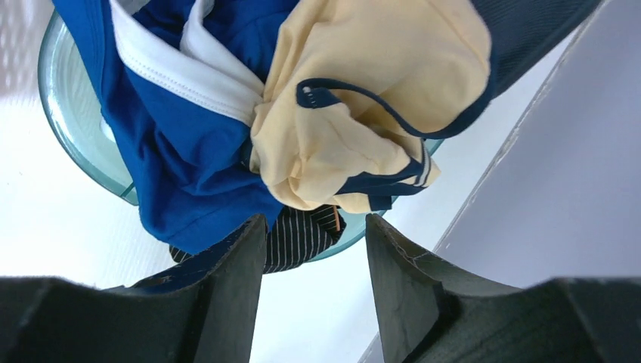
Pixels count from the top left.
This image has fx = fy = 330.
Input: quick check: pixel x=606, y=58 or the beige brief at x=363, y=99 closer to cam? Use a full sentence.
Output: Out of pixel x=606, y=58 and the beige brief at x=363, y=99, closest to the camera is the beige brief at x=363, y=99.
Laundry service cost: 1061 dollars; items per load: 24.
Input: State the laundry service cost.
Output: The laundry service cost is 1061 dollars.
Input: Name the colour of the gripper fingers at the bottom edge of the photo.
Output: black
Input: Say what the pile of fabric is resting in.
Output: a rounded, see-through teal container
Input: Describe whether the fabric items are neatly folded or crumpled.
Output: The fabric items are crumpled in a loose pile.
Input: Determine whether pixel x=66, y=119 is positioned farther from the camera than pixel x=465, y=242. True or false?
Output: false
